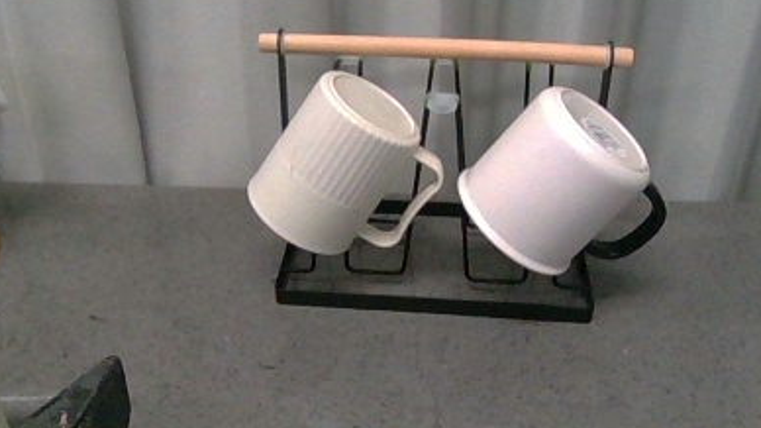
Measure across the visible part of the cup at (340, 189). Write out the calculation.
Real size ≈ 11.4 cm
Edge pixels: (301, 248), (399, 103)
Size in the image = √((399 − 301)² + (248 − 103)²) = 175 px
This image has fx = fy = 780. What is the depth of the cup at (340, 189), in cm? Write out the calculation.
Depth = focal length × real size / size in the image = 780 × 11.4 / 175 = 50.8 cm
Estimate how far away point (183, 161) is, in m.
0.707
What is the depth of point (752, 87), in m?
0.642
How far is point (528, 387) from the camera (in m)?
0.487
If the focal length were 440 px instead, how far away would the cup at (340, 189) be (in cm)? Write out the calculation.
Depth = focal length × real size / size in the image = 440 × 11.4 / 175 = 28.7 cm
